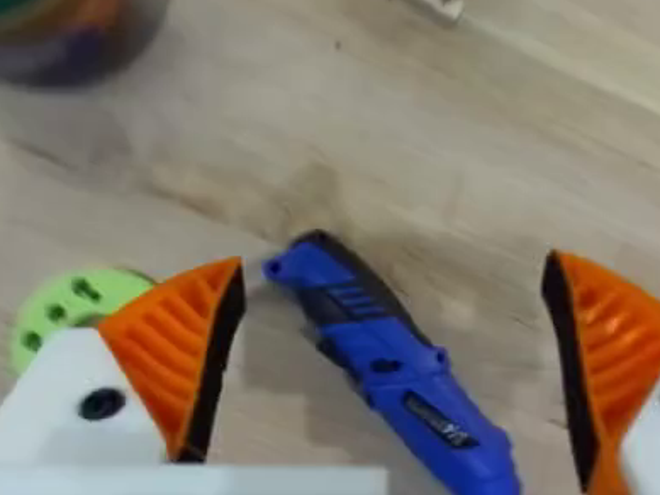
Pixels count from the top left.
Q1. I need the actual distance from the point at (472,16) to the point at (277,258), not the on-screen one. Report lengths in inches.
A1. approx. 8.3in

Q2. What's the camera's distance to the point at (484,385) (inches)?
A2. approx. 15.7in

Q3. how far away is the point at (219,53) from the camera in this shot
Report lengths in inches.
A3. approx. 15.4in

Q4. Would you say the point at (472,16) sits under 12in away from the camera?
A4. no

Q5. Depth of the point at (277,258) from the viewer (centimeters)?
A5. approx. 35.7cm

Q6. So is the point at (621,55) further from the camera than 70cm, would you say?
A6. no

